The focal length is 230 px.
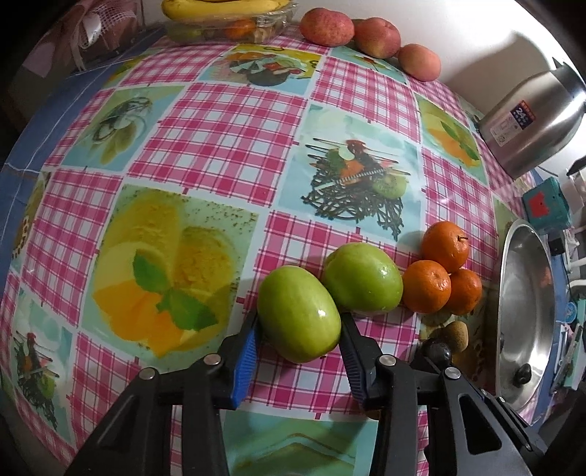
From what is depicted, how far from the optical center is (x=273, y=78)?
0.177 m

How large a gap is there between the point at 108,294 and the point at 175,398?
0.342 ft

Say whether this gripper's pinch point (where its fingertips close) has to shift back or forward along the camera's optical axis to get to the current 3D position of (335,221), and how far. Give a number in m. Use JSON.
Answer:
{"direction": "forward", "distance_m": 0.023}

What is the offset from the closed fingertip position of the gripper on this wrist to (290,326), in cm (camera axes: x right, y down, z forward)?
(-0.3, -0.4, -3.4)

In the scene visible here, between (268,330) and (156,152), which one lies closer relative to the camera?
(268,330)

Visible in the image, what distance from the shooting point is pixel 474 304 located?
5.14 inches

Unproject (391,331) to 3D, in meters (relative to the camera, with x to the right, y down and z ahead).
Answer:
(0.066, 0.052, 0.143)

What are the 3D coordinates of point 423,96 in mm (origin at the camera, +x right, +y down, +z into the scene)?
(179, -230, 221)

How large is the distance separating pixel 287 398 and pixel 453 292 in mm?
137

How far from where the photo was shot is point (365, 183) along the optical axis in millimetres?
164

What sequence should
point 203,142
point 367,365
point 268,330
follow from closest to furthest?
1. point 367,365
2. point 268,330
3. point 203,142

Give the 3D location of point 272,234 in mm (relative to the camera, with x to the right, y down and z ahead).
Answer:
(-16, -15, 144)

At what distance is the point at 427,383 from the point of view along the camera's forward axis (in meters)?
0.065

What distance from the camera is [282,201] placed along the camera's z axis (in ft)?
0.491

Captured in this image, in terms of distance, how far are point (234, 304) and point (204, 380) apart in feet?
0.221

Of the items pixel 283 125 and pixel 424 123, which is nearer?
pixel 283 125

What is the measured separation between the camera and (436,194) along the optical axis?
6.97 inches

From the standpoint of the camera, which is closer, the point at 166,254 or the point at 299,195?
the point at 166,254

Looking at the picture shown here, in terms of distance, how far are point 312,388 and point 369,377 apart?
7.0 cm

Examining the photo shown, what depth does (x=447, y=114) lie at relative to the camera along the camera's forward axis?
0.737 ft

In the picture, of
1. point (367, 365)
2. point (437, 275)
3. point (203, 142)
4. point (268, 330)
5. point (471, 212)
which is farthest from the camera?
point (471, 212)

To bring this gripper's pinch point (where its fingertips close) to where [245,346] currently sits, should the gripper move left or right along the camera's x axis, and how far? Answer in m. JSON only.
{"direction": "left", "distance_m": 0.022}

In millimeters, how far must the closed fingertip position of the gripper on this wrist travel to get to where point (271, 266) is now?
35

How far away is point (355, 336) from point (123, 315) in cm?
14.3

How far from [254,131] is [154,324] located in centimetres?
16.1

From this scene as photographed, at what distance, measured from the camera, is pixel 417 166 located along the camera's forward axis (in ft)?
0.594

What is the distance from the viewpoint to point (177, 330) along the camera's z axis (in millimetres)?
120
